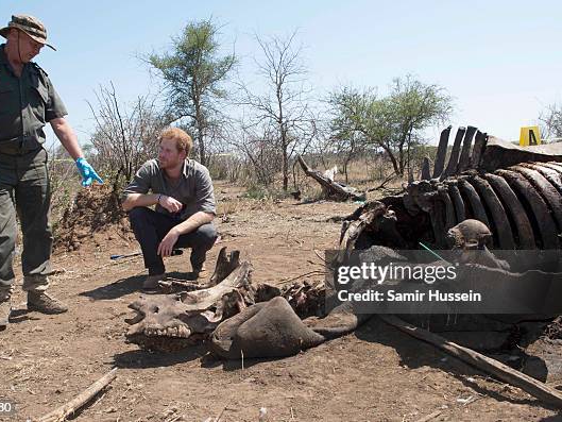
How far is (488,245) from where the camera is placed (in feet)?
10.9

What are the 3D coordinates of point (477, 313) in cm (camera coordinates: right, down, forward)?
(110, 57, 322)

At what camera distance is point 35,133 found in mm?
4031

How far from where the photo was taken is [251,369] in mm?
2977

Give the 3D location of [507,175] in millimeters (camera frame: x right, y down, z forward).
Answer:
(1544, -239, 3921)

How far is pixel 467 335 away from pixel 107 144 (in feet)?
23.6

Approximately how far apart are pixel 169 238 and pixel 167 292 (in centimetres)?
45

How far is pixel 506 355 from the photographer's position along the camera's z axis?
10.0 feet

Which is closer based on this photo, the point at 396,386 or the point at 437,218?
the point at 396,386

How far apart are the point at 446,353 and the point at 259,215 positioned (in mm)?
6057

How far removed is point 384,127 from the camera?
18.6m

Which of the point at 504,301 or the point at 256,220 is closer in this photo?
the point at 504,301

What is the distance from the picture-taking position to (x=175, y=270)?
5.23 meters

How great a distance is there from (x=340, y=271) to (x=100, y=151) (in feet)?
22.8

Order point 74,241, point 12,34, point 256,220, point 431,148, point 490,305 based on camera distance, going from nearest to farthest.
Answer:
point 490,305, point 12,34, point 74,241, point 256,220, point 431,148

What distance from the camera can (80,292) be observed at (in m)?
4.79

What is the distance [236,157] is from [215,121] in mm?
1965

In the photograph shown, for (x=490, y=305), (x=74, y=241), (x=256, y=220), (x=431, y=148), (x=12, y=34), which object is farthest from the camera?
(x=431, y=148)

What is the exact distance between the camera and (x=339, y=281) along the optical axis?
358 centimetres

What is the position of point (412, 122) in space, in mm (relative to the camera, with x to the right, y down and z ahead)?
(4403, -2950, 19134)

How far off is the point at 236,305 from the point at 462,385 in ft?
4.57

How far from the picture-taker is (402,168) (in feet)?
58.9

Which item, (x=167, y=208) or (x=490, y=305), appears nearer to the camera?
(x=490, y=305)
